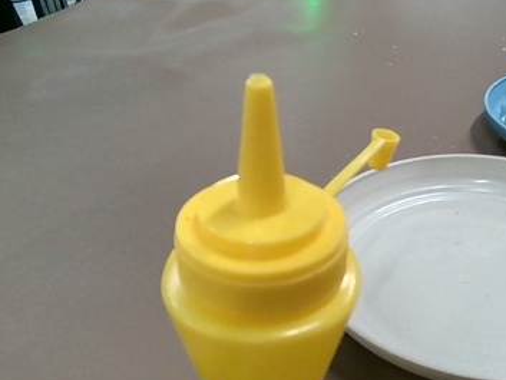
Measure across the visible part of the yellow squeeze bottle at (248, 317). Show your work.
Real size: about 3.8 cm
Edges: (167, 308), (345, 328)
Size in pixels = sqrt((345 - 167)^2 + (328 - 308)^2) = 179 px
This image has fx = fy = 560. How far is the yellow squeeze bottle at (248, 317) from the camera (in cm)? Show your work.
Distance = focal length * real size / size in pixels = 560 * 3.8 / 179 = 11.9 cm
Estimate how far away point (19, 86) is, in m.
0.614
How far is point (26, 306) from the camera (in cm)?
31.8
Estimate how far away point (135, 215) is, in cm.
38.9
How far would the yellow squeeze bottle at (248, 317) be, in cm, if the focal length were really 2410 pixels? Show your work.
Distance = focal length * real size / size in pixels = 2410 * 3.8 / 179 = 51.2 cm
